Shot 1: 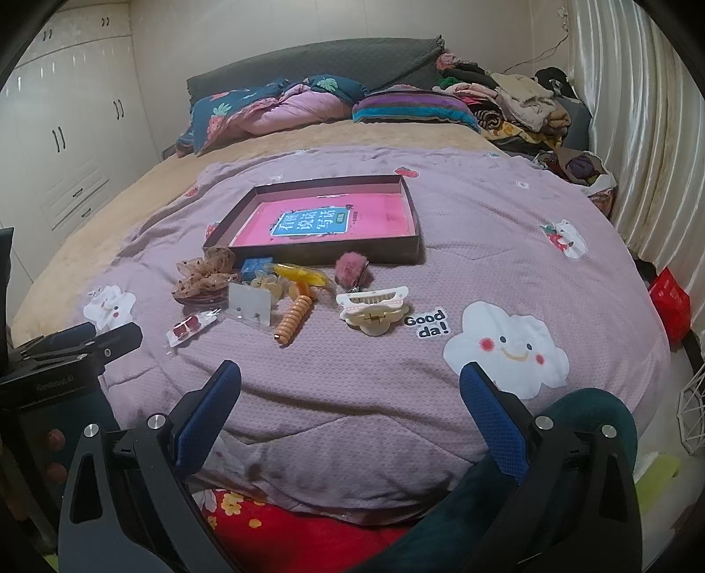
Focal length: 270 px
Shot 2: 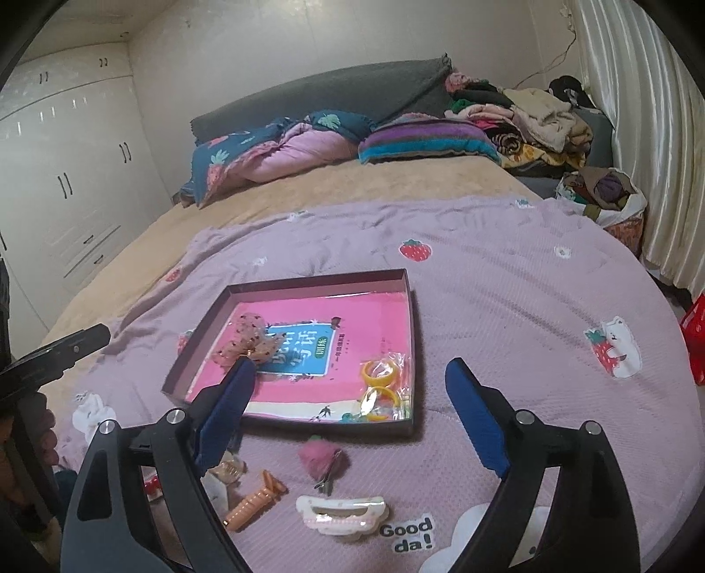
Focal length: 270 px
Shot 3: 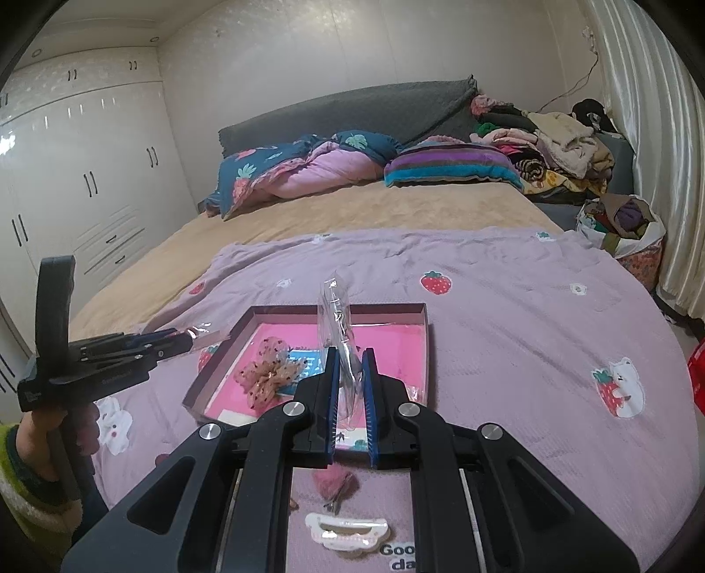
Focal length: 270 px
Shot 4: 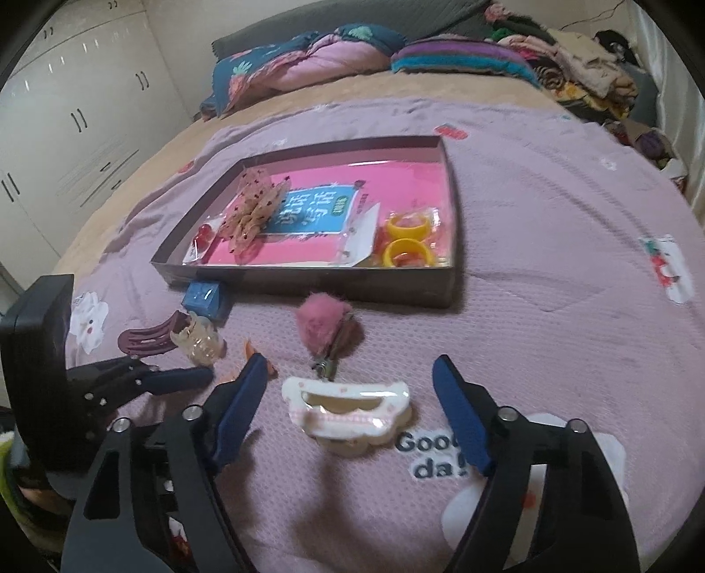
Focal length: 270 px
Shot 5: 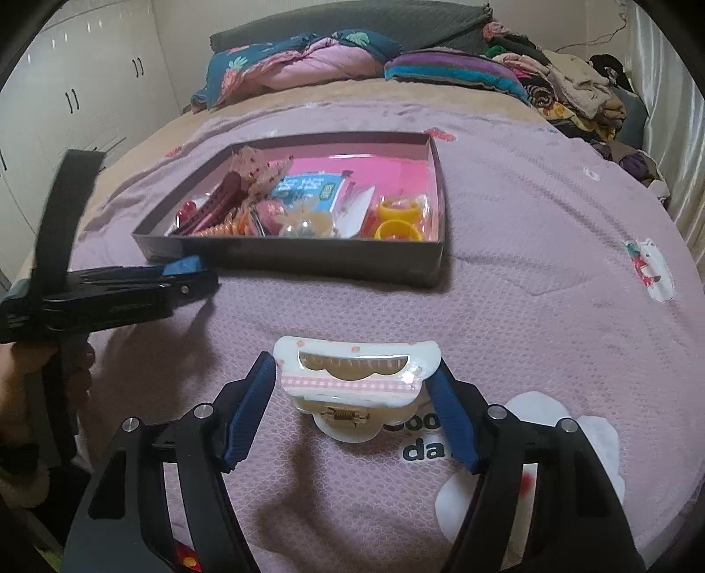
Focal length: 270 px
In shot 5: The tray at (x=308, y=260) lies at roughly 188 mm from the camera.
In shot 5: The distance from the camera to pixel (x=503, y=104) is 618 mm.
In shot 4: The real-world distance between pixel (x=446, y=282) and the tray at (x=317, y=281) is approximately 88 mm.
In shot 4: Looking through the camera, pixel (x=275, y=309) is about 212 mm away.
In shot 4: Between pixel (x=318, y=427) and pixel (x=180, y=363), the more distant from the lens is pixel (x=180, y=363).
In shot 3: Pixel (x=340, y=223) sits 863 mm from the camera.
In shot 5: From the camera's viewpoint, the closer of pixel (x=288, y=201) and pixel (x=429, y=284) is pixel (x=429, y=284).
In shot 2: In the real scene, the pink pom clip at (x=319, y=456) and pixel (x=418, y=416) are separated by 102 mm, point to point.
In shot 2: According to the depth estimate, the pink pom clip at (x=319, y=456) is 200 mm from the camera.
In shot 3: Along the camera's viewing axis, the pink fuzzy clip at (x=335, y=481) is 205 mm out.
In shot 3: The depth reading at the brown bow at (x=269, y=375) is 343 mm.
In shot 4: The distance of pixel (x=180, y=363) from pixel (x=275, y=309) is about 106 mm.
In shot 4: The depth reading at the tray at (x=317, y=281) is 189 mm.
